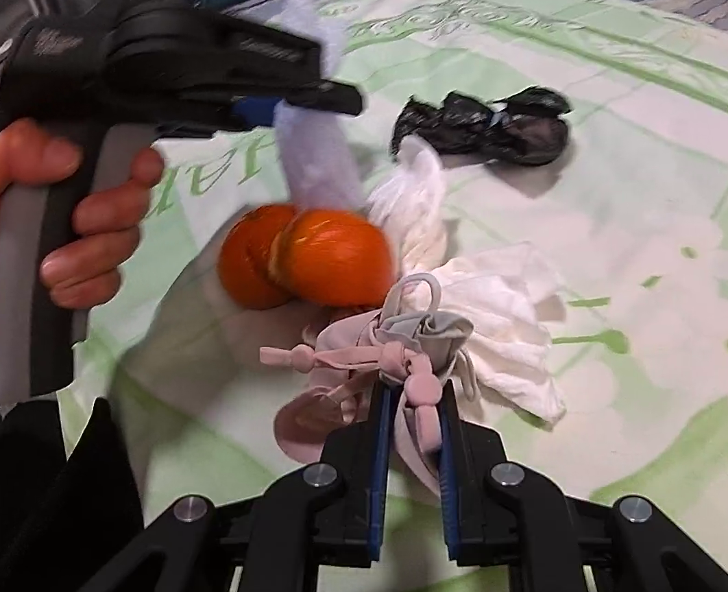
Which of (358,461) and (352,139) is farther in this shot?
(352,139)

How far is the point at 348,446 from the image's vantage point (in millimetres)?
92

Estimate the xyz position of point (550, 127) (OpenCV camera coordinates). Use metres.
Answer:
(0.115, -0.106, 0.231)

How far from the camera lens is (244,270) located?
0.197m

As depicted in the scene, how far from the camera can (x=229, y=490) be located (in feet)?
0.500

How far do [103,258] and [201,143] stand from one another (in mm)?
273

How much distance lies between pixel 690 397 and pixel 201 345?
22.4 centimetres

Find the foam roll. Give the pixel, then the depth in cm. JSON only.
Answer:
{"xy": [318, 156], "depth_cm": 19.8}

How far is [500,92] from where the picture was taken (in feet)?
1.035

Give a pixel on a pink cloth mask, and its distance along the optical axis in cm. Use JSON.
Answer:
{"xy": [367, 379], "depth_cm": 12.6}

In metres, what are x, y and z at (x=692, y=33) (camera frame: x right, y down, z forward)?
(0.417, -0.346, 0.341)

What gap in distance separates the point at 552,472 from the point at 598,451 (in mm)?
19

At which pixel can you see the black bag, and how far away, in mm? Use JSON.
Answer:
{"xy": [482, 128], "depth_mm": 250}

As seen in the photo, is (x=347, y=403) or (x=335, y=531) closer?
(x=335, y=531)

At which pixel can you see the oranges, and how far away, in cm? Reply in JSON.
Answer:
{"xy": [311, 255], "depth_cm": 15.9}

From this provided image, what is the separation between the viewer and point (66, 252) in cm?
12.3

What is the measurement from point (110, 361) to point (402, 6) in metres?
0.637

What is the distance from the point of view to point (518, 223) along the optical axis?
21.5 cm

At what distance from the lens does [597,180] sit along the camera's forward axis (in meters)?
0.225

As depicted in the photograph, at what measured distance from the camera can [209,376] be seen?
0.192 meters

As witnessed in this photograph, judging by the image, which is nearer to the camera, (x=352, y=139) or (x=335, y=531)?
(x=335, y=531)
